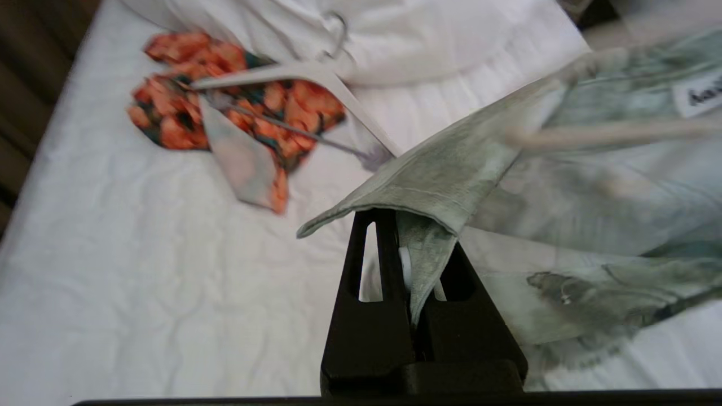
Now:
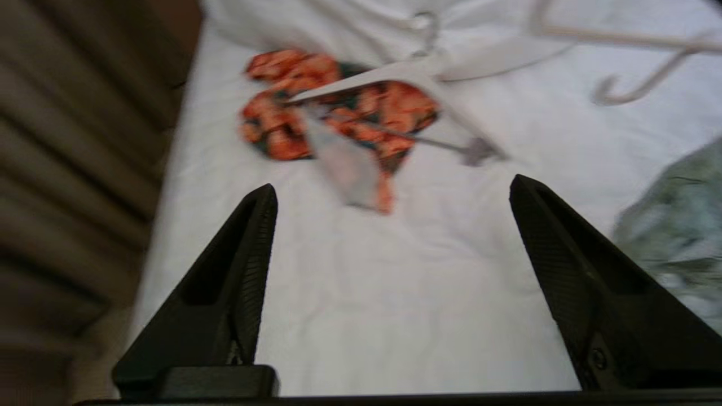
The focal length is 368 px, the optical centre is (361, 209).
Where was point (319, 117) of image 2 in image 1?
[219, 108]
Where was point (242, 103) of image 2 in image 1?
[137, 84]
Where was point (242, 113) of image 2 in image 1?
[136, 94]
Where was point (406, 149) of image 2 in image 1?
[308, 149]
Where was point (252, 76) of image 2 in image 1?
[152, 57]
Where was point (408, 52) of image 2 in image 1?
[316, 52]
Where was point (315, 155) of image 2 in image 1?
[209, 147]
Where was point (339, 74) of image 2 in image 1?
[245, 66]
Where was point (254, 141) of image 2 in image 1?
[144, 126]
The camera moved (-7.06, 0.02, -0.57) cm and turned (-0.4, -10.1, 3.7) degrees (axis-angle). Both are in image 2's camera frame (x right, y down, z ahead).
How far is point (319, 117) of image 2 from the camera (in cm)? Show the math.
Same point in image 1: (219, 108)
Lens distortion: small
Without the rotation = (219, 108) rotated by (0.4, 10.1, -3.7) degrees = (283, 117)
Parallax in x = 283 − 319 = -36 px
Pixels from centre = 283 − 361 = -78 px
Depth = (focal length × move right − pixels from centre × move ahead) / parallax = (368 × (-7.06) − (-78) × (-0.57)) / (-36) = (-2598.08 − 44.46) / (-36) = -2642.54 / (-36) = 73.4 cm
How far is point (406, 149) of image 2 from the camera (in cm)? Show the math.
Same point in image 1: (308, 149)
Lens distortion: small
Without the rotation = (308, 149) rotated by (0.4, 10.1, -3.7) degrees = (369, 148)
Parallax in x = 369 − 406 = -37 px
Pixels from centre = 369 − 361 = 8 px
Depth = (focal length × move right − pixels from centre × move ahead) / parallax = (368 × (-7.06) − 8 × (-0.57)) / (-37) = (-2598.08 − (-4.56)) / (-37) = -2593.52 / (-37) = 70.1 cm
